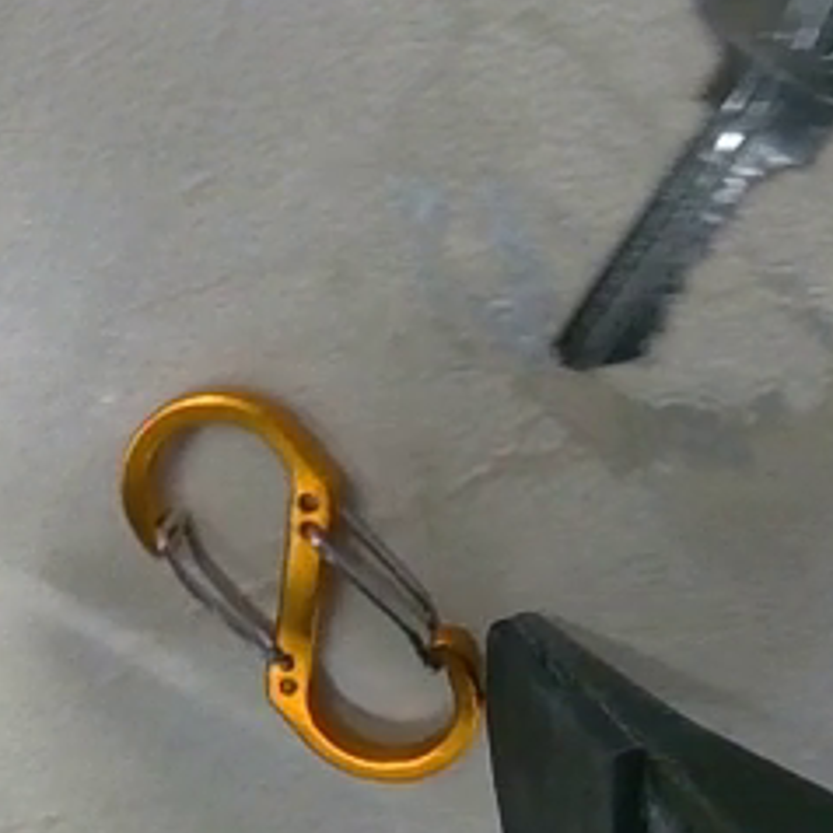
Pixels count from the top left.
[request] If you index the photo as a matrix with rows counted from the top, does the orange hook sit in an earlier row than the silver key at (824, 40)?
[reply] no
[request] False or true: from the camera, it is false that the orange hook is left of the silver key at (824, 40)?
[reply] false
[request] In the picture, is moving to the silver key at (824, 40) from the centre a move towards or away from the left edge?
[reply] away from
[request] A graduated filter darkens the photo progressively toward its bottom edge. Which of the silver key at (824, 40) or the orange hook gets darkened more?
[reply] the orange hook
